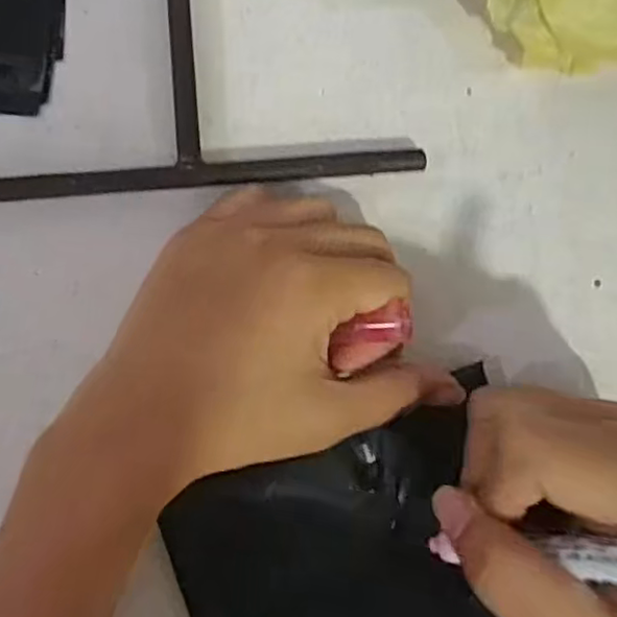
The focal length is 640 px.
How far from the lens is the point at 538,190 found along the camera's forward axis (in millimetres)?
264

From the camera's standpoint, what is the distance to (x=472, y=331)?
0.261 m

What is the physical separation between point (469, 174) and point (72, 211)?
15.9cm

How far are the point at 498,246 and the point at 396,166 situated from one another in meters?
0.051

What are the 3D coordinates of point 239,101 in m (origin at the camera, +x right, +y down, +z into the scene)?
(-0.028, -0.085, 0.245)

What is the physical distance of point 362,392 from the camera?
224 mm

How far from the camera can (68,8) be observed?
236mm

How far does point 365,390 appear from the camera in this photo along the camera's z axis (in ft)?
0.736

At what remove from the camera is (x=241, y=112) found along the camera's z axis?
0.246m

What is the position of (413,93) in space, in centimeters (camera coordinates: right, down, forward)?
(4.3, -9.1, 25.9)

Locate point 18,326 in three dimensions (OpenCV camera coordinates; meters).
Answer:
(-0.112, 0.004, 0.241)

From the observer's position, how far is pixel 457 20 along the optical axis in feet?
0.849

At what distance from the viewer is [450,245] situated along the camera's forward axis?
0.850 feet

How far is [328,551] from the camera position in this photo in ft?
0.894

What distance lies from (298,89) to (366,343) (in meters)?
0.106

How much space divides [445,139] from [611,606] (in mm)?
157

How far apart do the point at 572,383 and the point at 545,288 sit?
0.035 m
